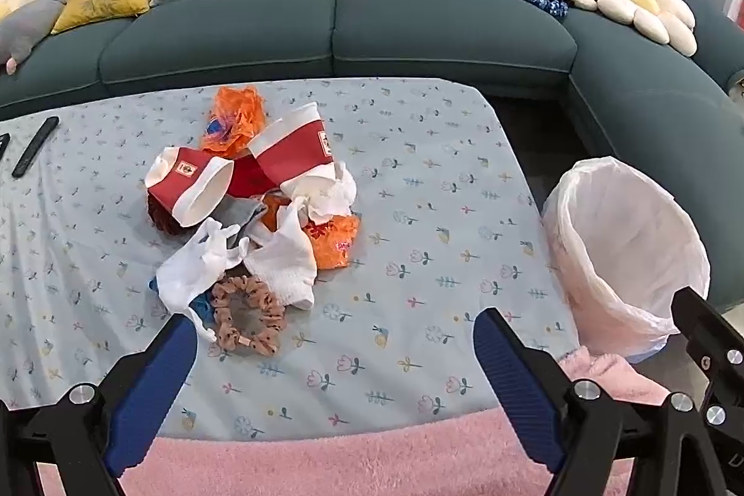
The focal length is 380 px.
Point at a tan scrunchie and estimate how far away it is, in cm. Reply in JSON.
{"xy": [247, 314], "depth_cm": 32.4}
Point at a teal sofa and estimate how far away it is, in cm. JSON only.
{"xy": [344, 30], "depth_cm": 87.9}
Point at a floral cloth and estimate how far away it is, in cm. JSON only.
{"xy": [423, 201], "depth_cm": 41.9}
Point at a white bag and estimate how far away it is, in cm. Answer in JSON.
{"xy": [631, 263], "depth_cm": 44.1}
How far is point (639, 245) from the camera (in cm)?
43.0
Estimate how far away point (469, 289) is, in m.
0.345
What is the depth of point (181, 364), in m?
0.100
